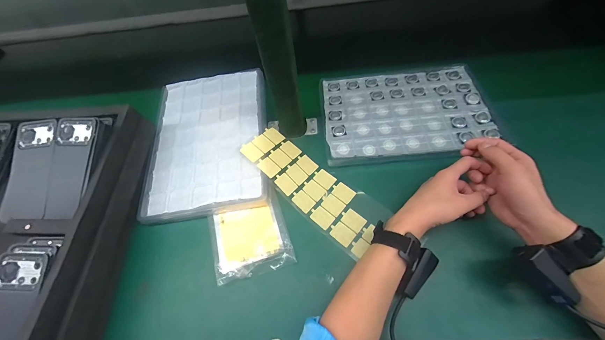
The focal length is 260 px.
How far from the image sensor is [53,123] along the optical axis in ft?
1.35

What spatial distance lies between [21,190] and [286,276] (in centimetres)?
42.6

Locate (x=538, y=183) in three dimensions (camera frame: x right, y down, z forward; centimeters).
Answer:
(28.8, 1.6, 31.2)

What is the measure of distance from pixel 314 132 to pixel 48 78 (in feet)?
3.48

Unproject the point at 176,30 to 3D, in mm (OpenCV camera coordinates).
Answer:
(-456, -505, 925)

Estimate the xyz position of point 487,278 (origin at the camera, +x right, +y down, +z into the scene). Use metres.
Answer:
(0.263, 0.154, 0.362)

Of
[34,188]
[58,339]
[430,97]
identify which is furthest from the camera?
[430,97]

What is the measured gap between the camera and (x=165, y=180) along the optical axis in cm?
46.2

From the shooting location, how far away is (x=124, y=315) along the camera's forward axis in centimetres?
38.8

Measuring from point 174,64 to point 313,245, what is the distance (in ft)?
3.13

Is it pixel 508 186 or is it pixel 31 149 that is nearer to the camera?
pixel 508 186

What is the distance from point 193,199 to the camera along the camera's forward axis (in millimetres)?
436

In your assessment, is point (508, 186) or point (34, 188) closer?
point (508, 186)

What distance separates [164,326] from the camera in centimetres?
37.4

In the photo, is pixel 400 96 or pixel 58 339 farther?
pixel 400 96

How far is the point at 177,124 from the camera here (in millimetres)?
521

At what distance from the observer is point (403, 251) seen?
1.032 ft

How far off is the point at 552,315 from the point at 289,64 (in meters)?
0.47

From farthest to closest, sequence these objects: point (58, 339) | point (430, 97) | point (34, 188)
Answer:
point (430, 97)
point (34, 188)
point (58, 339)

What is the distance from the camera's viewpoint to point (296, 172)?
456 millimetres

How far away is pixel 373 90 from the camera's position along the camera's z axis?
543mm

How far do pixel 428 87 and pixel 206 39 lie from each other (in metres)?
0.81

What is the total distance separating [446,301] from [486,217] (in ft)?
0.44
